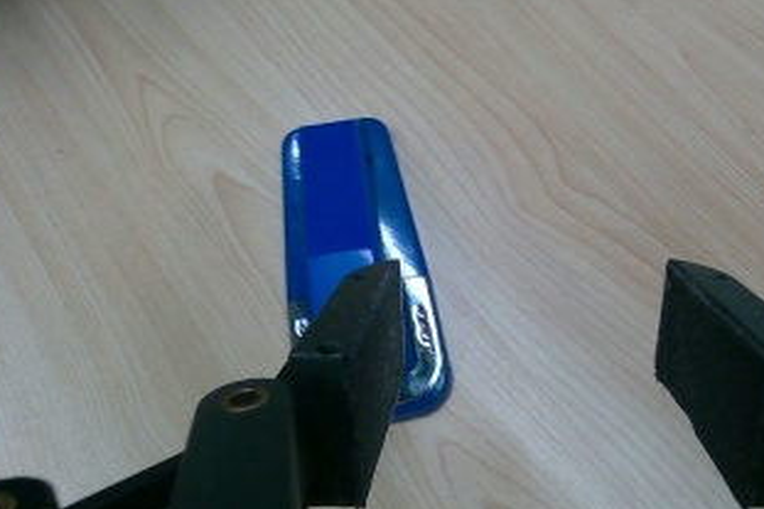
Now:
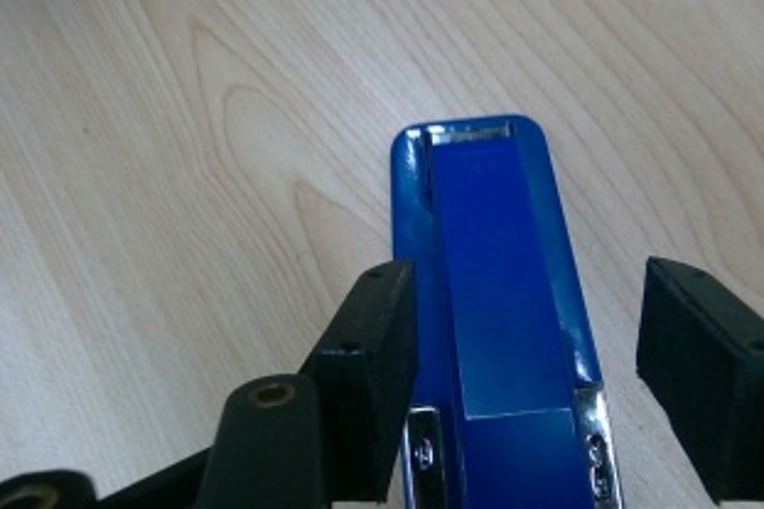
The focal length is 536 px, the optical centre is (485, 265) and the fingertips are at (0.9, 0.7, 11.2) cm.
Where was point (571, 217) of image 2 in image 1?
[410, 183]
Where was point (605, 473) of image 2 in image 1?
[427, 328]
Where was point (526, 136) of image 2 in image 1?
[374, 130]
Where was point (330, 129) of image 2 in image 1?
[240, 139]
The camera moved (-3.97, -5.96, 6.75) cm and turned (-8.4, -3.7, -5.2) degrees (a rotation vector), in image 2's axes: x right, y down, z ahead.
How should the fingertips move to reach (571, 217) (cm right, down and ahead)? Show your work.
Same point in image 1: (410, 183)
Lens distortion: small
With the camera's turn undone = (410, 183) rotated by (8.4, 3.7, 5.2) degrees = (455, 96)
Disparity in y = 96 - 217 = -121 px
Pixels from centre = 96 - 265 = -169 px
Depth = (focal length · move down - pixels from centre · move ahead) / disparity = (536 · (-5.96) - (-169) · 6.75) / (-121) = (-3194.56 - (-1140.75)) / (-121) = -2053.81 / (-121) = 17.0 cm
Right of the camera = (x - centre x) · depth / focal length = (571 - 485) · 17.0 / 536 = 2.7 cm
Down from the camera = (y - centre y) · depth / focal length = (217 - 265) · 17.0 / 536 = -1.5 cm
Offset = (right, down, depth) - fingertips = (2.7, -1.5, 17.0) - (0.9, 0.7, 11.2) = (1.8, -2.2, 5.8) cm
If I closed now, would that point be between the fingertips? no
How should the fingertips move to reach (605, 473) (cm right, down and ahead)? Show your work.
Same point in image 1: (427, 328)
Lens distortion: small
With the camera's turn undone = (427, 328) rotated by (8.4, 3.7, 5.2) degrees = (460, 245)
Disparity in y = 245 - 473 = -228 px
Pixels from centre = 245 - 265 = -20 px
Depth = (focal length · move down - pixels from centre · move ahead) / disparity = (536 · (-5.96) - (-20) · 6.75) / (-228) = (-3194.56 - (-135)) / (-228) = -3059.56 / (-228) = 13.4 cm
Right of the camera = (x - centre x) · depth / focal length = (605 - 485) · 13.4 / 536 = 3.0 cm
Down from the camera = (y - centre y) · depth / focal length = (473 - 265) · 13.4 / 536 = 5.2 cm
Offset = (right, down, depth) - fingertips = (3.0, 5.2, 13.4) - (0.9, 0.7, 11.2) = (2.1, 4.5, 2.2) cm
If I closed now, would that point be between the fingertips? no
